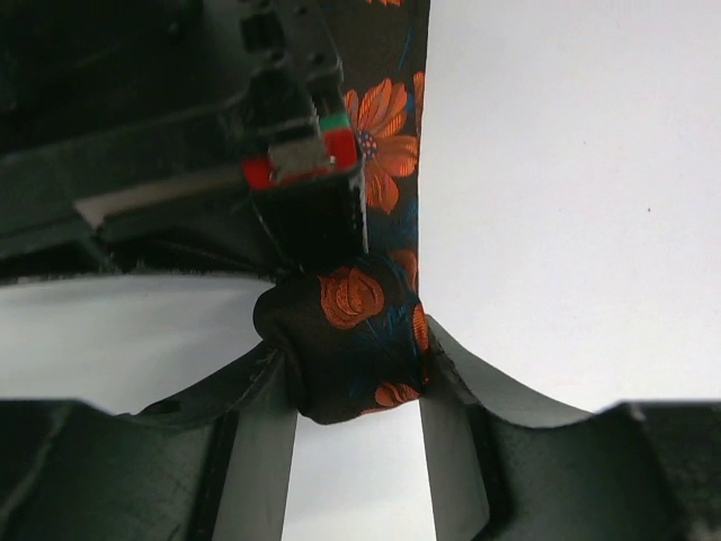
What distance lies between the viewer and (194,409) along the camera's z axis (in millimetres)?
73

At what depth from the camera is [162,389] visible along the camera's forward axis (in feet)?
0.548

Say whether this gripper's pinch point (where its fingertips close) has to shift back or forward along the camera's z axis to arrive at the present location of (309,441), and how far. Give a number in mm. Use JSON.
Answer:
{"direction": "forward", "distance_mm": 33}

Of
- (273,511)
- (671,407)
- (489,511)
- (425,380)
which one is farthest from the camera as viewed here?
(425,380)

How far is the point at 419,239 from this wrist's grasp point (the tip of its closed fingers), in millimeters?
46

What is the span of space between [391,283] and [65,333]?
0.123 m

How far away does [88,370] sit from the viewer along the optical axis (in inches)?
6.37

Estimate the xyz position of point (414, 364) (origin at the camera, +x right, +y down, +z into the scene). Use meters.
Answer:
(0.013, 0.026, 0.126)

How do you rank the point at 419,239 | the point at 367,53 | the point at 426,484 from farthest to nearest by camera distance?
the point at 426,484 > the point at 419,239 > the point at 367,53

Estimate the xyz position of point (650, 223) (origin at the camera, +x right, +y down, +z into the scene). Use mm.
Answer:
(122, -22, 186)

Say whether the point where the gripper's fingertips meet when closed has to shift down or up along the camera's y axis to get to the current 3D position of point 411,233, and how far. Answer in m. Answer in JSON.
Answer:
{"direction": "up", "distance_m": 0.034}

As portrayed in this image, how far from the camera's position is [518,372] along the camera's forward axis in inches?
7.58

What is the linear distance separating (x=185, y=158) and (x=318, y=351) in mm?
68

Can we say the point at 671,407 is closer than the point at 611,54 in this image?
Yes

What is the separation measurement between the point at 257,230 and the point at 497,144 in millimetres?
103

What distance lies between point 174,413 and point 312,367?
2.23 inches

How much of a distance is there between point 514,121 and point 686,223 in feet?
0.300

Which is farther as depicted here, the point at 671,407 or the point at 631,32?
the point at 631,32

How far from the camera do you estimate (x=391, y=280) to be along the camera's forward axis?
5.06 inches

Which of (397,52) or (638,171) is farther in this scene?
(638,171)

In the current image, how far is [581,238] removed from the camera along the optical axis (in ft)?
0.603

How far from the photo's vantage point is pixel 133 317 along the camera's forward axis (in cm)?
15.9

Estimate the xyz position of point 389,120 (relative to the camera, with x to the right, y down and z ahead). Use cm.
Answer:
(0.8, -5.7, 15.9)

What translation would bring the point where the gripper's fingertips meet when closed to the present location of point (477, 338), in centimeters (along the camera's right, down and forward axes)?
(4.9, 1.0, 3.7)

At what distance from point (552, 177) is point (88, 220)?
0.529 feet

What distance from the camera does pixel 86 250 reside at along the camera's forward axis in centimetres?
9.7

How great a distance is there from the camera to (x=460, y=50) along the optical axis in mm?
159
